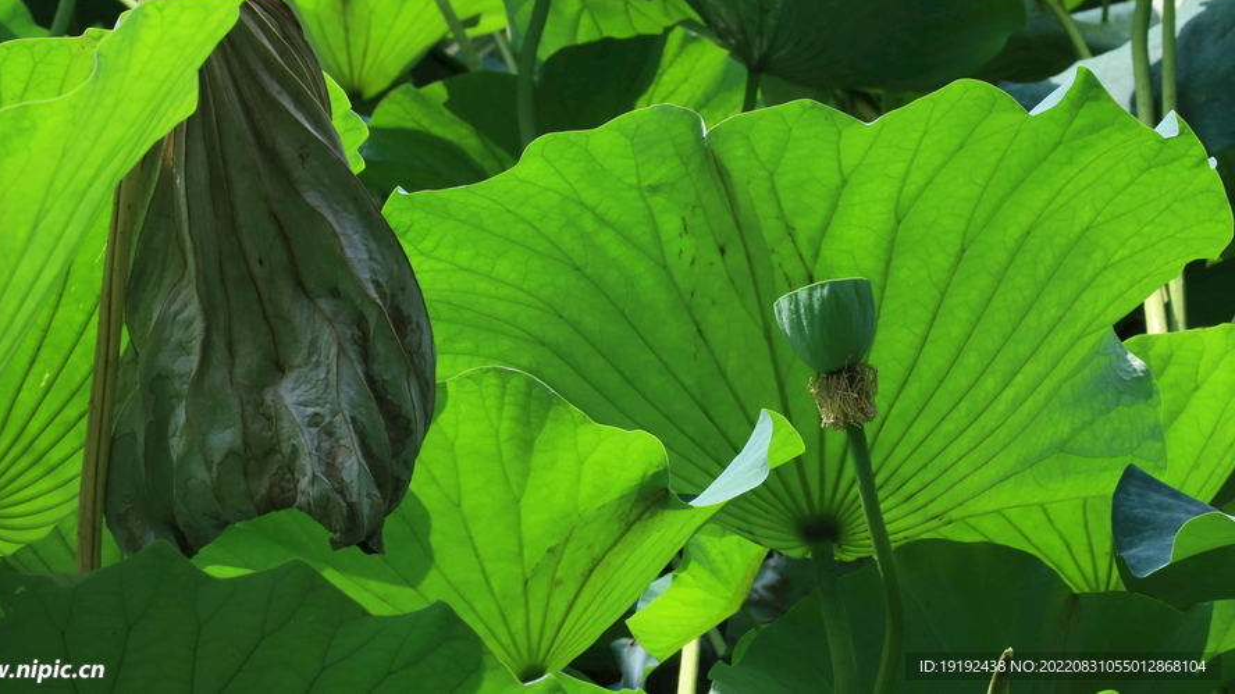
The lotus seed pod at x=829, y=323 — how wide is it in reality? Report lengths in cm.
4.9 cm
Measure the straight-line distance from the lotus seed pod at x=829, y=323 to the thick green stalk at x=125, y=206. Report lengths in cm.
36.3 cm
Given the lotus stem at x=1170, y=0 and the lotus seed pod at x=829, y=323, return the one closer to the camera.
The lotus seed pod
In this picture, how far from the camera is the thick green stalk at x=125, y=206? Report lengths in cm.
97.7 cm
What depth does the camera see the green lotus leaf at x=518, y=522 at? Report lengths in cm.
113.7 cm
